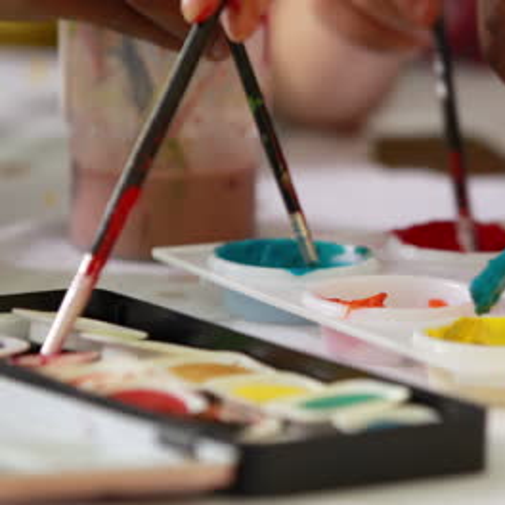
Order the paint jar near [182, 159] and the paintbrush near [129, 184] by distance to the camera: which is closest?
the paintbrush
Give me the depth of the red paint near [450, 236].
68.8 cm
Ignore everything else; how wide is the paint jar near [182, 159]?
7.8 cm
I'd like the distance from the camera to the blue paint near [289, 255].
64.8 cm
